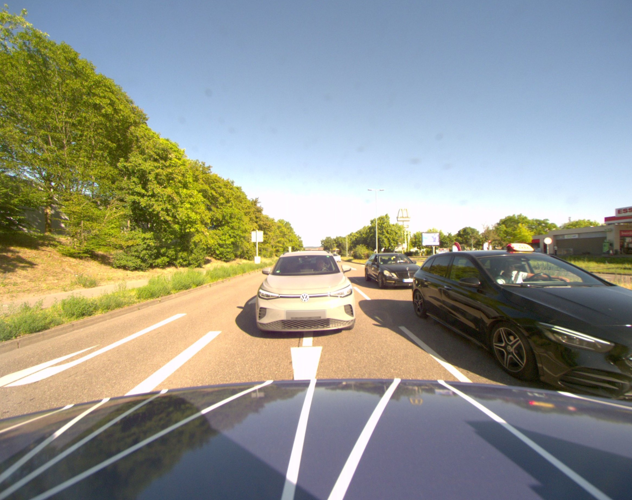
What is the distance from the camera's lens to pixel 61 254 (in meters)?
12.4

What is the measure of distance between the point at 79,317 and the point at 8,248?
33.0 ft

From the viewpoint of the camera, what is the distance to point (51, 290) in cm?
929

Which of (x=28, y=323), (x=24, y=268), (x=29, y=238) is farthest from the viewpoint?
(x=29, y=238)

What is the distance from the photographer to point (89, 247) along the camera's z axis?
12.9m

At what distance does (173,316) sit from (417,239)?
260 feet

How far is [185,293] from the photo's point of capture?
10.4 meters

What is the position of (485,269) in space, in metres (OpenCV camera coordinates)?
(2.63, 0.31, 3.87)

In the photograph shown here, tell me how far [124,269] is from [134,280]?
1.97 metres

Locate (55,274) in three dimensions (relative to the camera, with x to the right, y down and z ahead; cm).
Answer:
(-1149, 108, 1081)

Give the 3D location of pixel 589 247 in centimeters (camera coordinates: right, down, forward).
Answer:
(4165, -41, 3807)

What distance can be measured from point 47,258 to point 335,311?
1513 cm

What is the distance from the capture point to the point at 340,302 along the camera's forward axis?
446cm

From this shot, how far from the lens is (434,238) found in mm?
53133

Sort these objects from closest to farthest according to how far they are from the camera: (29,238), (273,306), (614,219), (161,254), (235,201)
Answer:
(273,306) → (29,238) → (161,254) → (235,201) → (614,219)

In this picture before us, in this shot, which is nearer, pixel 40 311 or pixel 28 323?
pixel 28 323

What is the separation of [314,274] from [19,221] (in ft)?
44.7

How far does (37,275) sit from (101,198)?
850 centimetres

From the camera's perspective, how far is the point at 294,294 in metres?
4.43

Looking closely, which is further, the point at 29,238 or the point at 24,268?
the point at 29,238

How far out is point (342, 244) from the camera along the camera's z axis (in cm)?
7046

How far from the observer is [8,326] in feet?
17.9
